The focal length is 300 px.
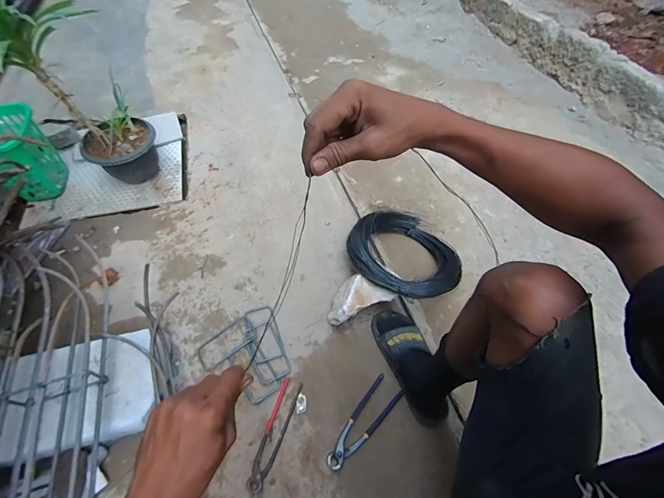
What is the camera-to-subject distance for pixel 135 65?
1.44 metres

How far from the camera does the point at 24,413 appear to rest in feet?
1.82

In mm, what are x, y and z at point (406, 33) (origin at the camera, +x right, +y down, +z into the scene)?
(417, -1203, 1697)

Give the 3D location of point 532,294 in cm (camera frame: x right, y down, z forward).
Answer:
(21.5, 4.8, 32.6)

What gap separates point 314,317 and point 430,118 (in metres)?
0.61

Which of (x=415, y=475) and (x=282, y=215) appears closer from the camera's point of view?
(x=415, y=475)

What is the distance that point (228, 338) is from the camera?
0.77 metres

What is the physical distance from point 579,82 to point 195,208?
5.382 ft

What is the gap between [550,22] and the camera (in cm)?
137.5

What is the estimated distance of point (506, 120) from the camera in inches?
49.88

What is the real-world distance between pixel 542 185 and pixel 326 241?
2.195 ft

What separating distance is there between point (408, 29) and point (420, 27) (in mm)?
89

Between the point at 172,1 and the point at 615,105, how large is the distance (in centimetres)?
240.2

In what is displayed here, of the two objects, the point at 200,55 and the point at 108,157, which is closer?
the point at 108,157

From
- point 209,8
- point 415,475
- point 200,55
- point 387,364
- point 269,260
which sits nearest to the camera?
point 415,475

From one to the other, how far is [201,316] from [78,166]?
76.2 cm

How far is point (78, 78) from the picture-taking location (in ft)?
4.33

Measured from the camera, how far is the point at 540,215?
1.099 feet

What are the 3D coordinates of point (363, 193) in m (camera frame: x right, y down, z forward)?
(0.106, -0.188, 1.037)

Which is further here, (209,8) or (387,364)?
(209,8)

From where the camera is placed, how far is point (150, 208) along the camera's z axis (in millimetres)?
999

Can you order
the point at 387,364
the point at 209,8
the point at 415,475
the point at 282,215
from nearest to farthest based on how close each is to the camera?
1. the point at 415,475
2. the point at 387,364
3. the point at 282,215
4. the point at 209,8

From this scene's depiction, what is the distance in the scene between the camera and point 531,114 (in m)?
1.26
